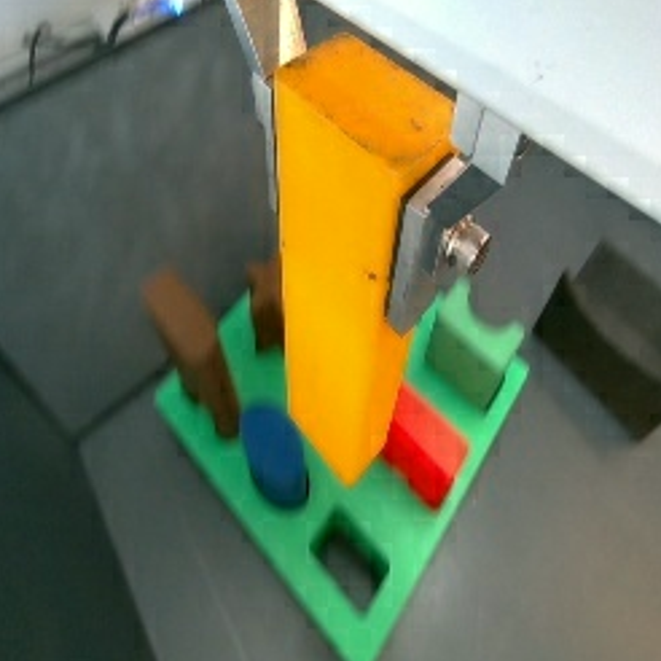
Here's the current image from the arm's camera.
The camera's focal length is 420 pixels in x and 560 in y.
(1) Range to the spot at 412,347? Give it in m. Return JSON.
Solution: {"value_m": 0.374}
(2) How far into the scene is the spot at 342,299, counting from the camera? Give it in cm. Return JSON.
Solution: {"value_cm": 15.2}
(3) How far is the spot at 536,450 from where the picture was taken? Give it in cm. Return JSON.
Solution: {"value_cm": 38.5}
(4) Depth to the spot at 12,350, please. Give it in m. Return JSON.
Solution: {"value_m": 0.354}
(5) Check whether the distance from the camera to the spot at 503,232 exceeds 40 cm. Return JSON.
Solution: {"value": true}
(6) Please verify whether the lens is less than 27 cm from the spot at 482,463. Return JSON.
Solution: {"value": false}
